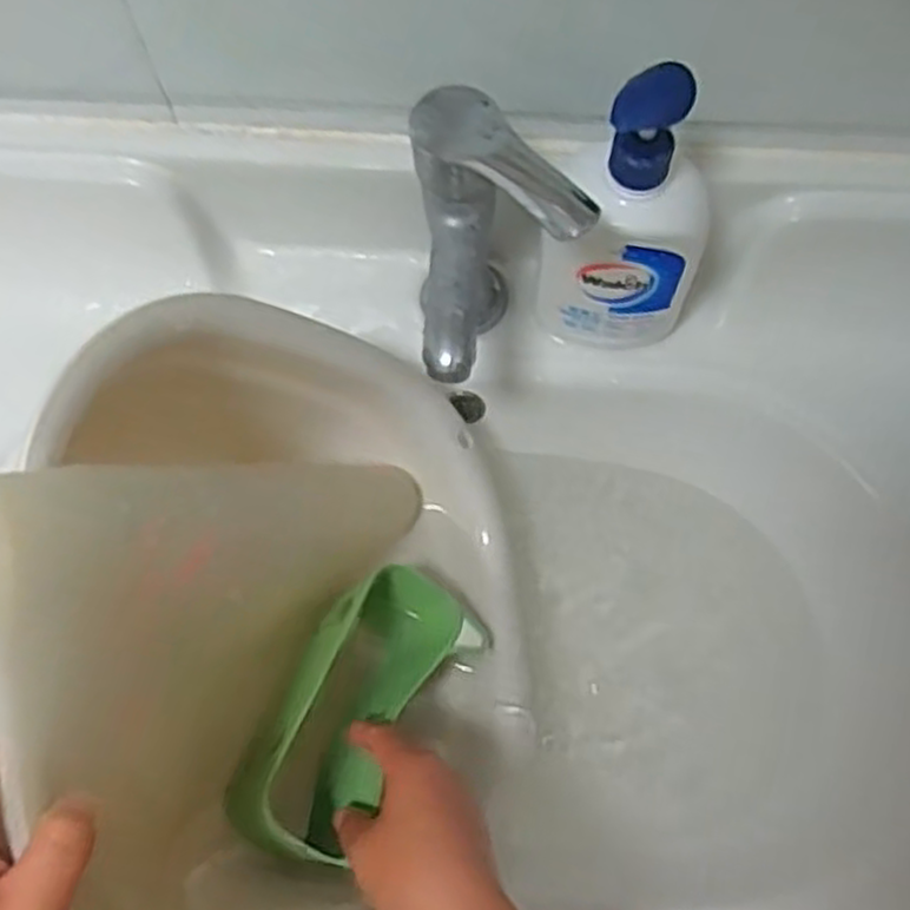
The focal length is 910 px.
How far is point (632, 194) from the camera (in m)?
0.48
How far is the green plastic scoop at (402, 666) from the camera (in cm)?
49.3
